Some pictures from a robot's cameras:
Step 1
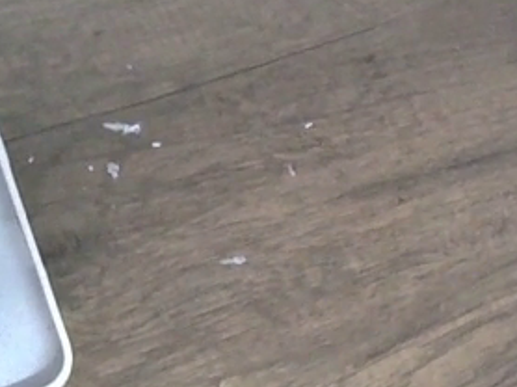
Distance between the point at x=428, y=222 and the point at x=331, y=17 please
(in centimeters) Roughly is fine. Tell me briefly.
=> Roughly 11 cm.
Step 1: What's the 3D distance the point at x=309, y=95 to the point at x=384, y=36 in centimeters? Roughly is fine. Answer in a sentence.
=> I'd say 5 cm.
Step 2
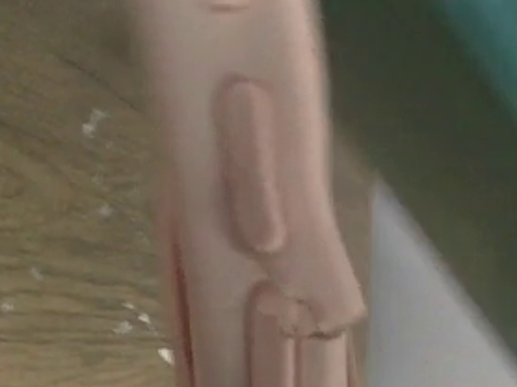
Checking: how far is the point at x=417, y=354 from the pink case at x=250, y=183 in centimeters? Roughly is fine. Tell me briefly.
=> Just about 83 cm.
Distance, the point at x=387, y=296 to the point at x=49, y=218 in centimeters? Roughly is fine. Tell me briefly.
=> Roughly 57 cm.
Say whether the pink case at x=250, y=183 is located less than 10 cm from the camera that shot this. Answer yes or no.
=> yes
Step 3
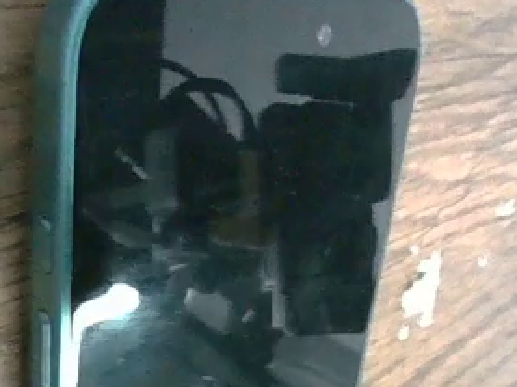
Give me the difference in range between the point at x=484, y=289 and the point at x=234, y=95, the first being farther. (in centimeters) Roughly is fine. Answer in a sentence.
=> My estimate is 11 cm.
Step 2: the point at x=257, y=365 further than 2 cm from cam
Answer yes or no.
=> yes
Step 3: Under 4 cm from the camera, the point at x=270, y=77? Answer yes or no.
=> no
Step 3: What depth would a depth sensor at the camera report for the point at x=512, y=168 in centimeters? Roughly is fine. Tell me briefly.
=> Somewhere near 20 cm.
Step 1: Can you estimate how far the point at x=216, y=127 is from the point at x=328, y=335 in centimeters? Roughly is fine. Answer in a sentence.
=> That's roughly 10 cm.
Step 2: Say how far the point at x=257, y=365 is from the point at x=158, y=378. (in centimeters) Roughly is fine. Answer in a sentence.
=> It comes to 40 cm.
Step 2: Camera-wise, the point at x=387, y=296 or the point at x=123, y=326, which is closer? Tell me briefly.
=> The point at x=123, y=326, it seems.
